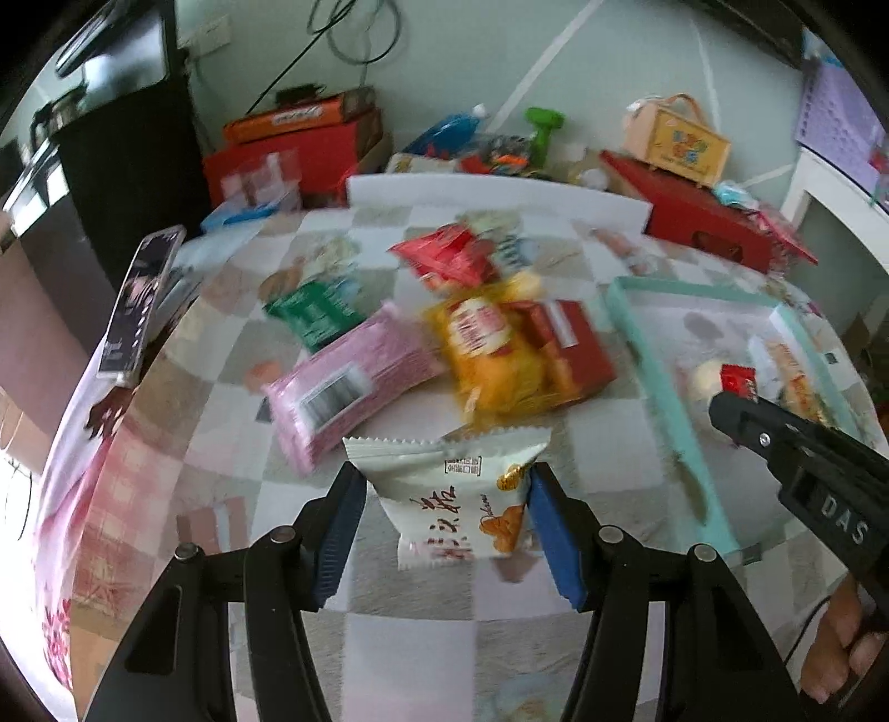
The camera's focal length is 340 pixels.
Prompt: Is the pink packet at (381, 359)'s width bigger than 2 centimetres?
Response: Yes.

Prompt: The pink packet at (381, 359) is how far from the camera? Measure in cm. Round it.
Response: It's 19 centimetres away.

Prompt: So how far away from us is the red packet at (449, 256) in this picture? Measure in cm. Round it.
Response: 23 centimetres or so.

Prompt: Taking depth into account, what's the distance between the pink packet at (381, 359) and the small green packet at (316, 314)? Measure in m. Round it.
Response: That's roughly 0.07 metres.

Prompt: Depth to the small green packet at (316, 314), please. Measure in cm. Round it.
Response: Around 22 centimetres.

